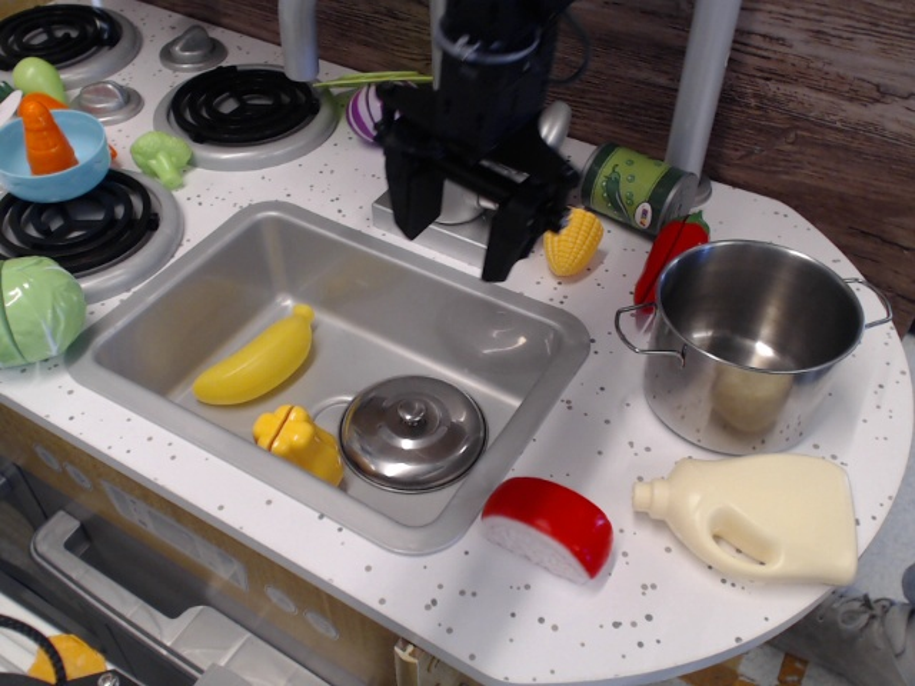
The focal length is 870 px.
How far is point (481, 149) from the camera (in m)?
0.36
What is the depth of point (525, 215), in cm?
36.3
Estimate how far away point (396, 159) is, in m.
0.39
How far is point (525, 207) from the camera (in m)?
0.36
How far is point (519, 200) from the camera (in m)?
0.36
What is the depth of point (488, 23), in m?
0.32
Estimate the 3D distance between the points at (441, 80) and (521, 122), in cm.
4.1
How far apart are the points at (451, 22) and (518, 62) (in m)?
0.03
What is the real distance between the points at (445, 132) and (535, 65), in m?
0.05
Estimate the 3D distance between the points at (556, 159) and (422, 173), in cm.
6.9
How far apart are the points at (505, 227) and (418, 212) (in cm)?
5.9
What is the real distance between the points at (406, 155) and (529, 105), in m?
0.06
